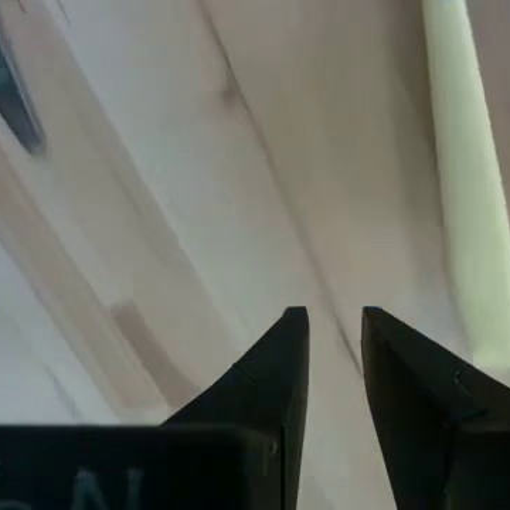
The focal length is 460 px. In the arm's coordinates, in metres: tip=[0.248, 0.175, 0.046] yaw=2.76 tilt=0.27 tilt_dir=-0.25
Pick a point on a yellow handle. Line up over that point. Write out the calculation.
Yellow handle: at (473, 213)
Going straight down, the gripper lands at: (370, 252)
Offset right in the picture ≈ 0.030 m
Offset up in the picture ≈ 0.016 m
Picture right, in the arm's axes = (cos(yaw), sin(yaw)) = (cos(2.76), sin(2.76)) = (-0.928, 0.372)
Picture up, in the arm's axes = (-sin(yaw), cos(yaw)) = (-0.372, -0.928)
Move = offset right × picture right + offset up × picture up = 0.030 × (-0.928, 0.372) + 0.016 × (-0.372, -0.928) = (-0.034, -0.004) m
New position = tip + move = (0.248, 0.175) + (-0.034, -0.004) = (0.214, 0.171) m
Distance to move = √((-0.034)² + (-0.004)²) = 0.034 m
Lined up before the move (within 0.02 m)? 0.034 ≥ 0.02, so no
